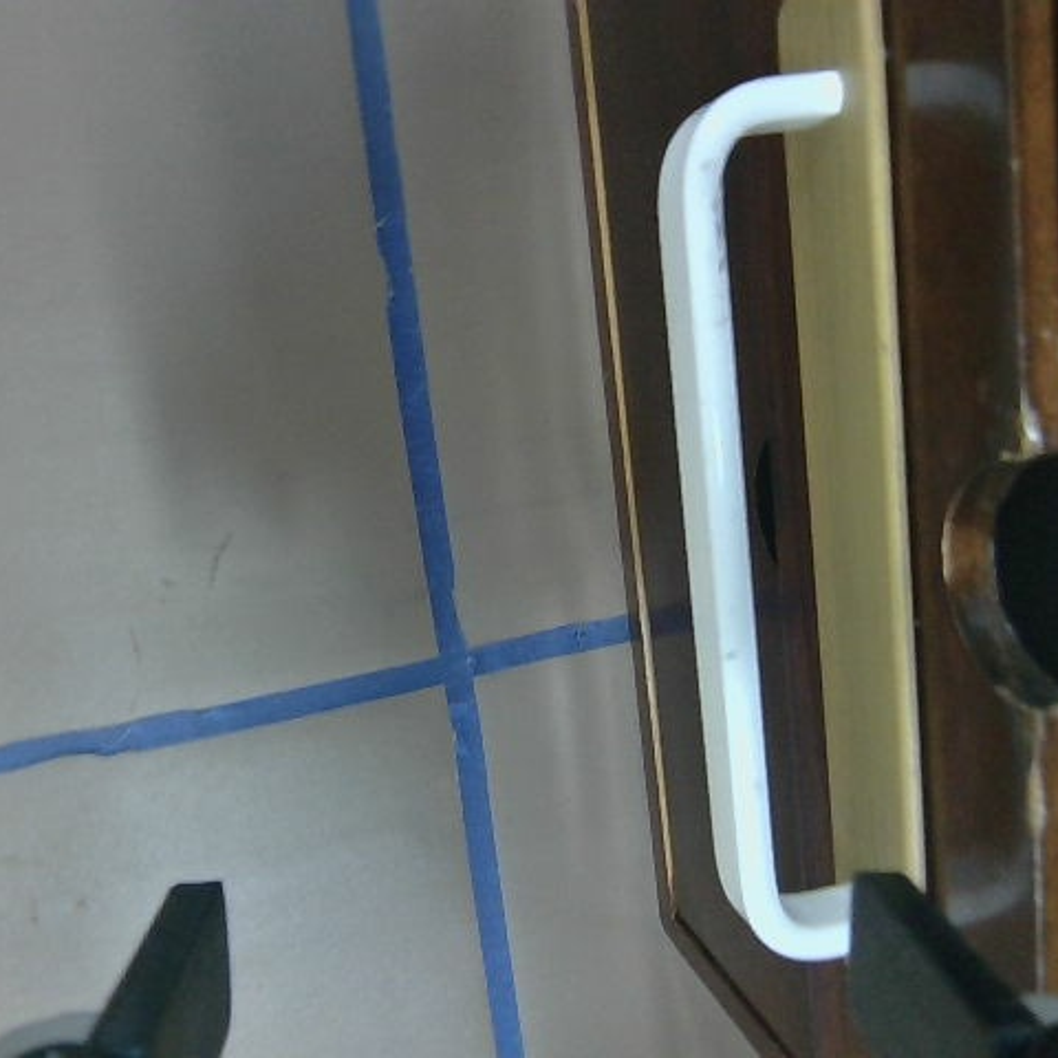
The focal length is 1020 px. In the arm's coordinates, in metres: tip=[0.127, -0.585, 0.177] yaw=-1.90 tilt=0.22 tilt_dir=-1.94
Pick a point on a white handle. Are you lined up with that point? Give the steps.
White handle: at (796, 924)
Spot straight below the gripper: (372, 643)
Offset right in the picture ≈ 0.062 m
Offset up in the picture ≈ -0.026 m
Picture right, in the arm's axes = (cos(yaw), sin(yaw)) = (cos(-1.90), sin(-1.90)) = (-0.323, -0.946)
Picture up, in the arm's axes = (-sin(yaw), cos(yaw)) = (0.946, -0.323)
Move = offset right · picture right + offset up · picture up = 0.062 · (-0.323, -0.946) + (-0.026) · (0.946, -0.323) = (-0.045, -0.050) m
New position = tip + move = (0.127, -0.585) + (-0.045, -0.050) = (0.082, -0.635) m
Length of the move = √((-0.045)² + (-0.050)²) = 0.067 m
Lined up (within 0.02 m)? 0.067 ≥ 0.02, so no
